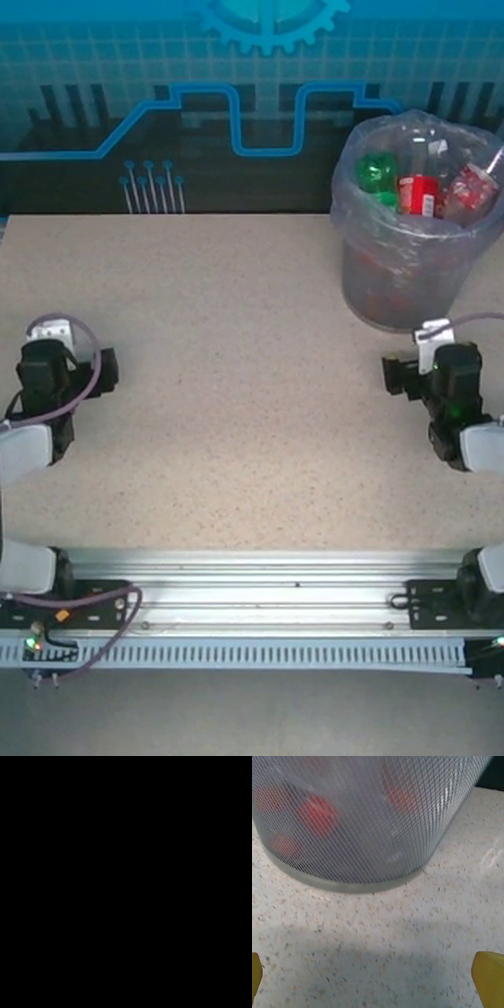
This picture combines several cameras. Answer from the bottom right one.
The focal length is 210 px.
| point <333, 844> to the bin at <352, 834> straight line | 0.7 inches. |
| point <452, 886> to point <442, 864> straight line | 1.3 inches. |
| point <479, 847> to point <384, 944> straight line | 8.0 inches. |
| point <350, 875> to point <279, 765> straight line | 3.7 inches. |
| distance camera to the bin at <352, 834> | 5.7 inches. |
